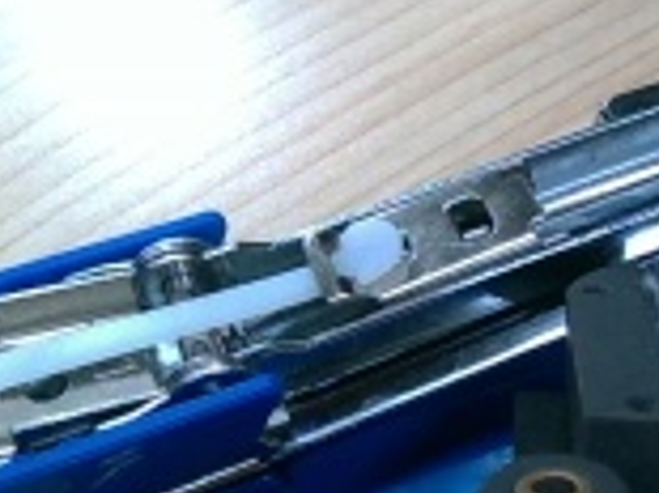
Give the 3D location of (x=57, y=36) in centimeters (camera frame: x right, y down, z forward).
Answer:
(-4.7, -3.8, 18.8)

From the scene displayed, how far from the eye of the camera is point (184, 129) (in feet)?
0.547

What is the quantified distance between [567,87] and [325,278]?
0.258ft

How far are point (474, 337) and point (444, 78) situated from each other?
0.072 meters

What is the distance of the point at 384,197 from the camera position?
0.150 meters

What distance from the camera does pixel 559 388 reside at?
9.9 centimetres

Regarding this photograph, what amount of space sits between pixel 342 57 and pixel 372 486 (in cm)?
9.0

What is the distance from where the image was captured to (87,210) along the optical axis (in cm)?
15.8

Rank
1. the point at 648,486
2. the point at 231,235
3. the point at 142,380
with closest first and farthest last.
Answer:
the point at 648,486 → the point at 142,380 → the point at 231,235

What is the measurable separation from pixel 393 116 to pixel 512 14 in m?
0.034

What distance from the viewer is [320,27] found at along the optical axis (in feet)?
0.588

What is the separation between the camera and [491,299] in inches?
4.03

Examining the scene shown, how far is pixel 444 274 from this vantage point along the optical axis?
10.0 centimetres

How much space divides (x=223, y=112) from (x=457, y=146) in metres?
0.041

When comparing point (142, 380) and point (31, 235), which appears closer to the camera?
point (142, 380)

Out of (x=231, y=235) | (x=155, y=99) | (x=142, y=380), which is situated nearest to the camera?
(x=142, y=380)

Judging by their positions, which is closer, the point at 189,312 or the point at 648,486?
the point at 648,486

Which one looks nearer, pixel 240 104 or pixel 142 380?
pixel 142 380

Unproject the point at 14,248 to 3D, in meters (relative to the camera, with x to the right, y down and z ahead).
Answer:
(-0.046, 0.001, 0.155)

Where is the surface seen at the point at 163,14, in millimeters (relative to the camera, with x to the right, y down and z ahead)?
(-29, -43, 188)

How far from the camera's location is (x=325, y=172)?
156 mm

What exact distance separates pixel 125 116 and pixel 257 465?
84 millimetres

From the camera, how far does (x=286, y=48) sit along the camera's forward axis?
0.177 m
